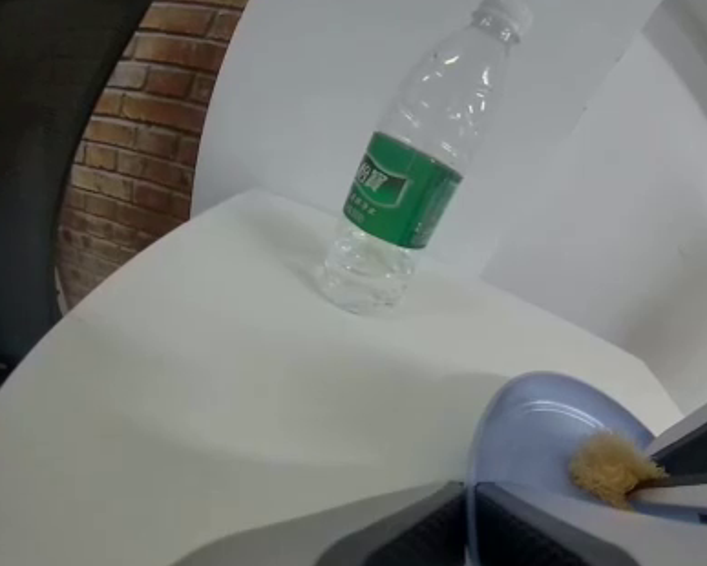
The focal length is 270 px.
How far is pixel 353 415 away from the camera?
0.456 ft

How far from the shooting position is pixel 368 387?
15.8cm

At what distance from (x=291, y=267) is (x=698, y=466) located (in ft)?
1.14

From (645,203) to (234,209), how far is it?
2.469ft

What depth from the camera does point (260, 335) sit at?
6.78 inches

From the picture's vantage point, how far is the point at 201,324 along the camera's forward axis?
0.17 metres

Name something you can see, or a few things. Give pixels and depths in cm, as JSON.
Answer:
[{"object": "plate", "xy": [532, 439], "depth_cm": 12.6}]

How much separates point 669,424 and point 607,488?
351 mm

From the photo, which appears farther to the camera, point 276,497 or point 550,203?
point 550,203

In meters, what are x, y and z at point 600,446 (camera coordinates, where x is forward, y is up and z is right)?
(0.099, -0.095, 0.143)

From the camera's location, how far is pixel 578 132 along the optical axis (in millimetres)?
385

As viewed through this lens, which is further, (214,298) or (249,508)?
(214,298)

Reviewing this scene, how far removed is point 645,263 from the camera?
1.458 ft

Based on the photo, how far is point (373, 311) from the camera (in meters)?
0.22

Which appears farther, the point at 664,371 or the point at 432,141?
the point at 664,371

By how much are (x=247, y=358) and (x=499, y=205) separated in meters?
0.32

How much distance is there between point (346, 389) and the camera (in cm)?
15.3

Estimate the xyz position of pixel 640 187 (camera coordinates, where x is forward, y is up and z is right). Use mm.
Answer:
(384, 255, 572)
